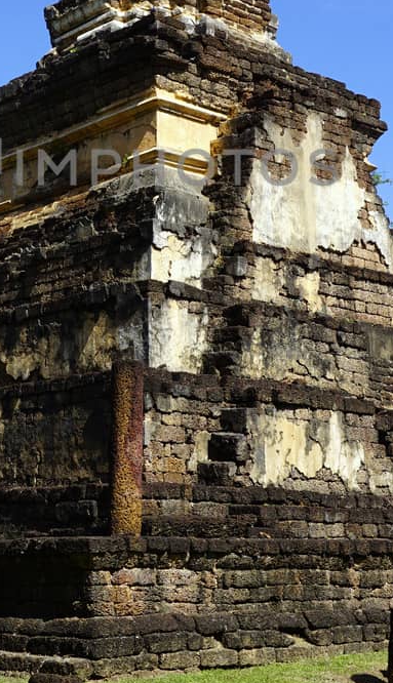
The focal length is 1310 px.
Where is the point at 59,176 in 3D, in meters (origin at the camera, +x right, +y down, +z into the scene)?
(-1.73, -2.07, 16.32)

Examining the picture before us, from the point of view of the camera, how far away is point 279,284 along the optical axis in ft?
46.0

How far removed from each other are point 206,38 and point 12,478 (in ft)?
19.5

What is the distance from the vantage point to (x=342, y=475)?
1325 cm

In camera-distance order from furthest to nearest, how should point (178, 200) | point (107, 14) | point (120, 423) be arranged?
point (107, 14)
point (178, 200)
point (120, 423)

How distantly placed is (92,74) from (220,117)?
1648 millimetres

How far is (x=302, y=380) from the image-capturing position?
13.5m

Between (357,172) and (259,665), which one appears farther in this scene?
(357,172)

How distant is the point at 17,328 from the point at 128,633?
17.3ft

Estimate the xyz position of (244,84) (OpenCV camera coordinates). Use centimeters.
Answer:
(60, -312, 1572)

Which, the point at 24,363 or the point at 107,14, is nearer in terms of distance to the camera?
the point at 24,363

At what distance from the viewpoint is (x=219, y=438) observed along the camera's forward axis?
11996 millimetres

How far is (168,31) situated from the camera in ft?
48.6

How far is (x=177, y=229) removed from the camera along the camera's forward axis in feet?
44.3

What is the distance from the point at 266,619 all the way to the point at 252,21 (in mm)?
8943

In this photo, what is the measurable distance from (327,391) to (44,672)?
506cm

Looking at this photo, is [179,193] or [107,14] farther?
[107,14]

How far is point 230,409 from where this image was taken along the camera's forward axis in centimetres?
1215

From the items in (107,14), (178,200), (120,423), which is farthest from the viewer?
(107,14)

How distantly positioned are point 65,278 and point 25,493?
348cm

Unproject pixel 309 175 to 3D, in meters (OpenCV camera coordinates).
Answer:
(1.31, -1.92, 15.15)

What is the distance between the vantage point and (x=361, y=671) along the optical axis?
10.4m

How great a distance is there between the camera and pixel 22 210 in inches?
663
